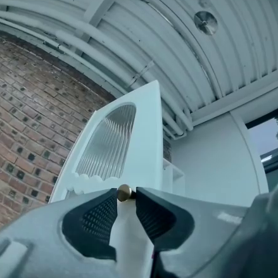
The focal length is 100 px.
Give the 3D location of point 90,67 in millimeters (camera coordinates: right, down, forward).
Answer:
(-456, -704, 733)

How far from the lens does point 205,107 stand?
1.341 meters

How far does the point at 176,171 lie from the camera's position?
0.851m

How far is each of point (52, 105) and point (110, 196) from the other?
79.7 cm

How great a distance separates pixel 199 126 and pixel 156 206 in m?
1.686

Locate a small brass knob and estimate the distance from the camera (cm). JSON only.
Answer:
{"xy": [124, 194], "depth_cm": 10.4}

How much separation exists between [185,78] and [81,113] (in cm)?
130.4

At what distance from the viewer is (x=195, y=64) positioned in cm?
93.1

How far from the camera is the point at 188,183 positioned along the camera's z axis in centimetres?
112.0

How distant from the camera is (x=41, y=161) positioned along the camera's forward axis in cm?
38.3

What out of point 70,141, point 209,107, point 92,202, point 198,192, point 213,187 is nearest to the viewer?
point 92,202

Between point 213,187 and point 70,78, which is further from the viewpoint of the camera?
point 213,187

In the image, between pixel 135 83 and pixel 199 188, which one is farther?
pixel 199 188

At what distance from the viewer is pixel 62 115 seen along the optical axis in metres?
0.561

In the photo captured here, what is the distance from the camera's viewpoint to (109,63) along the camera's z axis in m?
0.712

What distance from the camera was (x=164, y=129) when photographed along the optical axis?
1.320 m

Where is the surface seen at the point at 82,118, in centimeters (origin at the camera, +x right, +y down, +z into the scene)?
(-44.2, -16.4, 67.2)

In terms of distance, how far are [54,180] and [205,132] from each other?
1.768 metres
